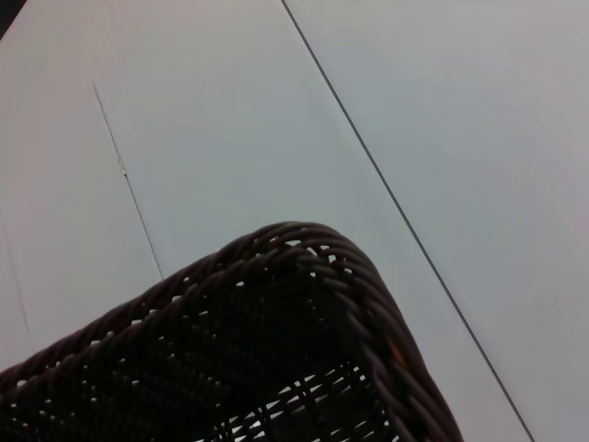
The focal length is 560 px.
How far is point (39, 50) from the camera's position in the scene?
3.869ft

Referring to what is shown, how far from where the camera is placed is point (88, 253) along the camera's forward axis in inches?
38.40

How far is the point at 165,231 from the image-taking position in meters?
0.868

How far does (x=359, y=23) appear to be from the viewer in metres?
0.711

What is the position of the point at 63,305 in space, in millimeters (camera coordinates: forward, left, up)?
(998, 420, -147)

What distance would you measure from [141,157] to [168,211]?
0.123 meters

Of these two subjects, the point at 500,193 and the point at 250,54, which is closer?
the point at 500,193

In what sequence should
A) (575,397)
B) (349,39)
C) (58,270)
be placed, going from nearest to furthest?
(575,397) < (349,39) < (58,270)

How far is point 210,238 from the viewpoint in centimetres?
80.9

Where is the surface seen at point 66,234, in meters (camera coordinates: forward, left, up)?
(1.021, 0.425, -0.022)

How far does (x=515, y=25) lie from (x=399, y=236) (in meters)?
0.255

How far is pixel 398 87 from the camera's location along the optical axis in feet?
2.177

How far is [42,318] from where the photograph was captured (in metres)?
1.031

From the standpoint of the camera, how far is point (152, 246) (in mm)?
878

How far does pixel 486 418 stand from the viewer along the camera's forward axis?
55.4cm

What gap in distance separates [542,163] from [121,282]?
657mm

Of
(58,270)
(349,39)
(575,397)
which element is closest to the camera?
(575,397)

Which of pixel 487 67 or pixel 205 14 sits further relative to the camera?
pixel 205 14

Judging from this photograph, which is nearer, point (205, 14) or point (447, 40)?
point (447, 40)

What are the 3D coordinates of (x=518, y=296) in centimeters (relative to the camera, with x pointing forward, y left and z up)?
(55.2, -21.4, -7.3)

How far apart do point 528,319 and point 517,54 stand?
27.4cm

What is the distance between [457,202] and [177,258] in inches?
17.24

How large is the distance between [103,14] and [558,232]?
897mm
